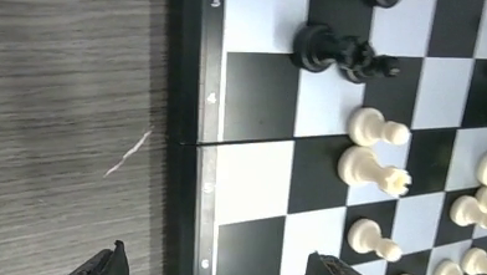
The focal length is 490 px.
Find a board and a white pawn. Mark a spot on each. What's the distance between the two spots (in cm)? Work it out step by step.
Board: at (260, 199), depth ~ 19.5 cm
White pawn: at (368, 127), depth ~ 19.6 cm
Offset across the image ~ 5.2 cm
Depth offset = 19.6 - 19.5 = 0.1 cm
Total distance = sqrt(offset across the image**2 + depth offset**2) = sqrt(5.2**2 + 0.1**2) = 5.2 cm
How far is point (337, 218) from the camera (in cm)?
21.7
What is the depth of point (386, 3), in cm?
18.3
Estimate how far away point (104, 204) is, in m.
0.183
